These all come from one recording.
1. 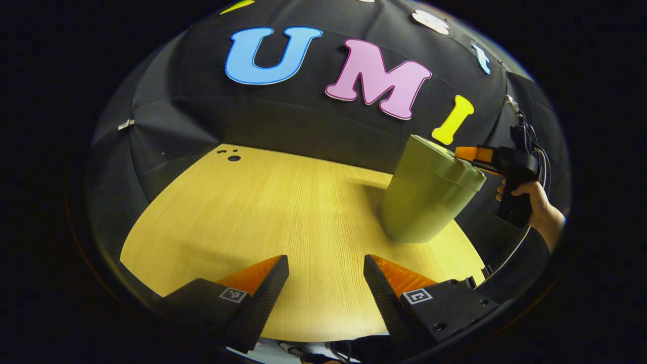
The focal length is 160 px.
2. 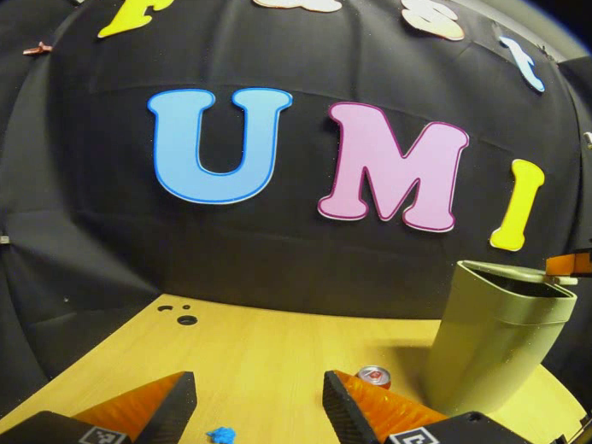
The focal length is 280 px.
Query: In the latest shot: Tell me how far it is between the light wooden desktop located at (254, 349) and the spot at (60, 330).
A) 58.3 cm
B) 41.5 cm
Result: A
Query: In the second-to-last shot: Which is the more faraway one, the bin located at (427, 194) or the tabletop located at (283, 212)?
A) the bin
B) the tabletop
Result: B
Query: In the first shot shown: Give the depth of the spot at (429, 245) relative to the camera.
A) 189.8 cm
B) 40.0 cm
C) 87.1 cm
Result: B
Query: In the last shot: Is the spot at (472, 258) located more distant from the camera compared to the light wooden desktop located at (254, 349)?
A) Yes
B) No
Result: A
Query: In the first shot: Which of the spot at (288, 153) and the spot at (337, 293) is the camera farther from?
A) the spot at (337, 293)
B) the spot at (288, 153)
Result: B
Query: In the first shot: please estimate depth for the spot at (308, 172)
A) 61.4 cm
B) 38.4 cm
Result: A
